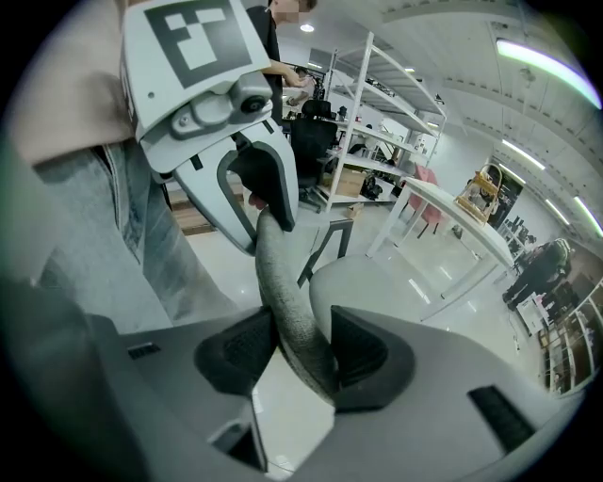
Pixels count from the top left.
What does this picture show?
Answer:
A fisheye view of a bright workshop-like room, where a gripper's dark-tipped jaws hold a long, curved grey object that a second gripper, with a black-and-white marker on it, is also at.
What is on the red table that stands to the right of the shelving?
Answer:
The table is white, not red, and a tan, basket-like object with a handle is on it.
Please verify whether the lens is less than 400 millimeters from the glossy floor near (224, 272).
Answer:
nope
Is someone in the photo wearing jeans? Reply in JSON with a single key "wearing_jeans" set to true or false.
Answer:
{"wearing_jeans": true}
